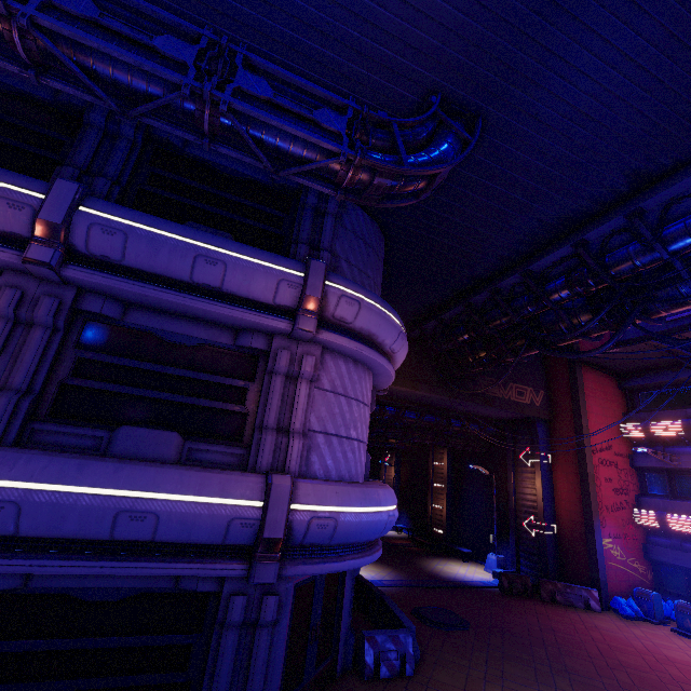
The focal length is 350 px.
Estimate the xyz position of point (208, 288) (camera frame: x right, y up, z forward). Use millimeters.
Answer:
(-2858, 1186, 7230)

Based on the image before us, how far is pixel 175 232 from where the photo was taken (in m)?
6.89

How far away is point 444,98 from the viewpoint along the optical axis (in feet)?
24.4

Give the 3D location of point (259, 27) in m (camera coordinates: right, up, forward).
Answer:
(-1.64, 6.08, 6.60)

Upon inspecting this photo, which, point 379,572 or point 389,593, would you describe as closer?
point 389,593

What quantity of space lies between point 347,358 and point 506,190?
21.1ft

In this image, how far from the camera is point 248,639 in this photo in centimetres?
630

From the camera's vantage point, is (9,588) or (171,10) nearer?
(9,588)

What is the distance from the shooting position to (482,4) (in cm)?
592

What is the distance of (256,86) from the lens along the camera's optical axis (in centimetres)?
556

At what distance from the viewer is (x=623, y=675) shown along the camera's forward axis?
10.6 meters

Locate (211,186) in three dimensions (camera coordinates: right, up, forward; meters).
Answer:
(-3.45, 4.08, 8.86)

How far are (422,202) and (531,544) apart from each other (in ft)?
67.2

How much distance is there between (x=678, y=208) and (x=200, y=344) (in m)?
12.6

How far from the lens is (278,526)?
6.04 metres

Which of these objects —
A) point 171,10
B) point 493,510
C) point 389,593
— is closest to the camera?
point 171,10

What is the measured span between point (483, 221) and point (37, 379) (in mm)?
11730

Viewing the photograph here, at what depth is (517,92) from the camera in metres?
7.16

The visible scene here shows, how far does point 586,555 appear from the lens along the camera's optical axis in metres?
17.9

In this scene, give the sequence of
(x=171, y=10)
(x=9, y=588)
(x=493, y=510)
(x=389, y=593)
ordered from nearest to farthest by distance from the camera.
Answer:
1. (x=9, y=588)
2. (x=171, y=10)
3. (x=389, y=593)
4. (x=493, y=510)

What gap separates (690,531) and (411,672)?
56.2 ft

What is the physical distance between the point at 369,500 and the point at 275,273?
530 cm

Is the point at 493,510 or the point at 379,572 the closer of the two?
the point at 379,572
